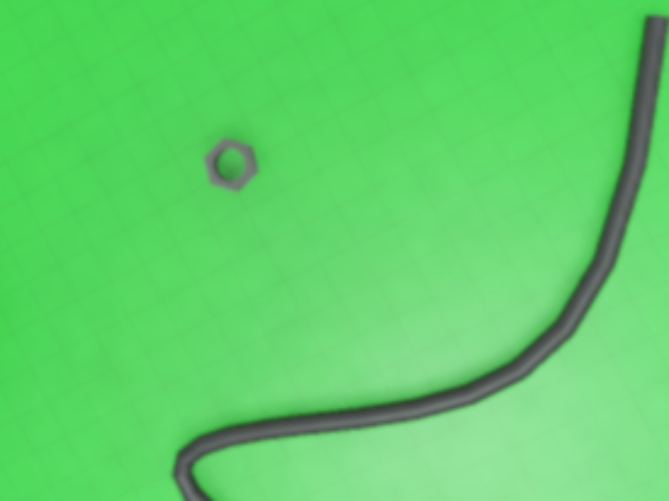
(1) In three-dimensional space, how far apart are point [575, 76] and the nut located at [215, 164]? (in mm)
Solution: It's about 95 mm.
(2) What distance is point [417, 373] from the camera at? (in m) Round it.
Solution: Its depth is about 0.26 m.
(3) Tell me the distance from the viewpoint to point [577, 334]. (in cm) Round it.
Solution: That's 26 cm.
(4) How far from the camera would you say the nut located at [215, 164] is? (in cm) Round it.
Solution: 26 cm or so.
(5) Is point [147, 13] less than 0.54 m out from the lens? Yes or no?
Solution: Yes.
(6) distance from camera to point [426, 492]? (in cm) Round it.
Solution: I'd say 26 cm.
